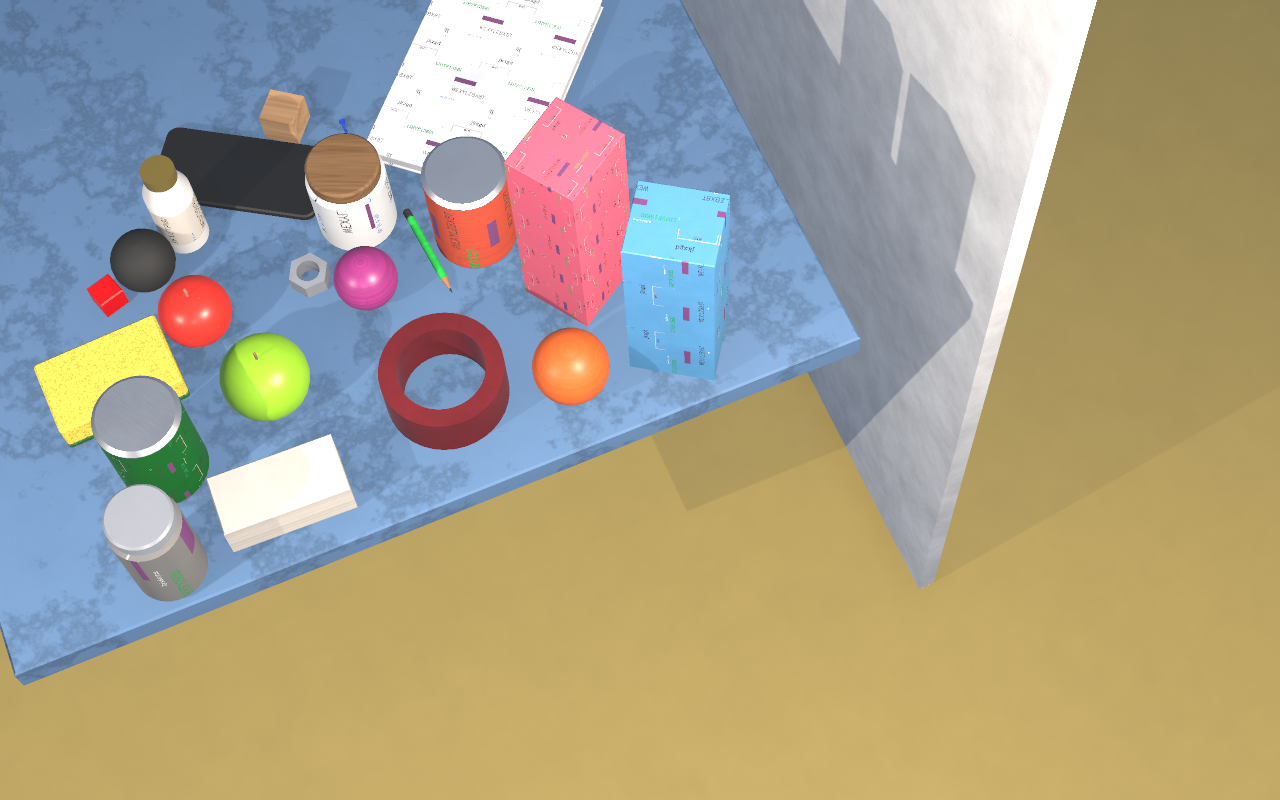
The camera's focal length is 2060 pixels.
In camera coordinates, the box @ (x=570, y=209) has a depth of 1.63 m.
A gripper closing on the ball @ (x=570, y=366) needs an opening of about 0.07 m.
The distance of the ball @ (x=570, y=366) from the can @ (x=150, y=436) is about 0.35 m.
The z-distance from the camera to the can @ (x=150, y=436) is 1.66 m.
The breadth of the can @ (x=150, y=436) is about 0.07 m.
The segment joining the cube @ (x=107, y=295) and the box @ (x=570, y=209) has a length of 0.46 m.
